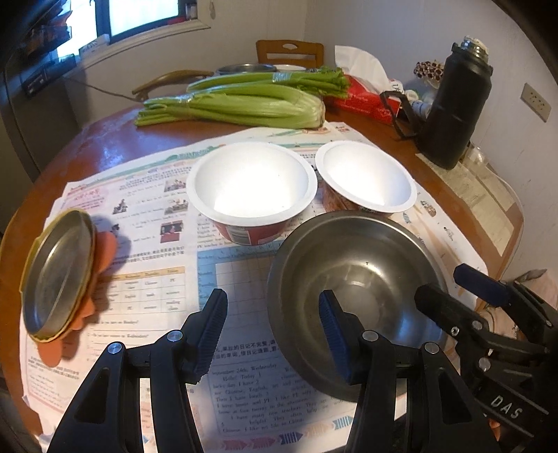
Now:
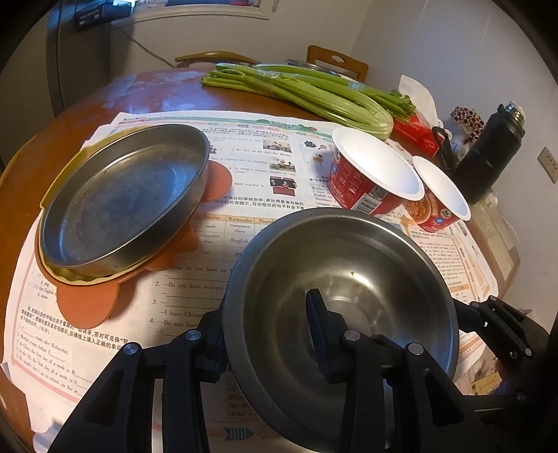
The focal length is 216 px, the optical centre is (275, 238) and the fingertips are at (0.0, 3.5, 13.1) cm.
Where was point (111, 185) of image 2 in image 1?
[55, 267]
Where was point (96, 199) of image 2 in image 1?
[49, 279]
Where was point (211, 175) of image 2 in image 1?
[100, 246]
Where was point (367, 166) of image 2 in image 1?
[258, 179]
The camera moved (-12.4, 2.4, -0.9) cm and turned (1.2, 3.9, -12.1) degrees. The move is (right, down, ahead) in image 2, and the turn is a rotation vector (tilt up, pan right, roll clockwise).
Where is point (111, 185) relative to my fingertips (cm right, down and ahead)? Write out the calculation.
In image 1: (55, 267)
Lens distortion: too large to triangulate
Depth ~ 13.3 cm
Right of the camera ~ -13.3 cm
Down from the camera ~ -4.3 cm
Offset = (right, down, depth) - fingertips = (-13.3, -4.3, 13.3) - (0.0, 3.5, 13.1) = (-13.3, -7.8, 0.2) cm
Is that point where the fingertips would close? no
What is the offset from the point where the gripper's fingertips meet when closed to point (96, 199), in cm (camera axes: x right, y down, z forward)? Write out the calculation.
In image 1: (49, 279)
Lens distortion: too large to triangulate
Depth ~ 12.4 cm
Right of the camera ~ -14.1 cm
Down from the camera ~ -3.0 cm
Offset = (right, down, depth) - fingertips = (-14.1, -3.0, 12.4) - (0.0, 3.5, 13.1) = (-14.1, -6.5, -0.7) cm
Is that point where the fingertips would close? no
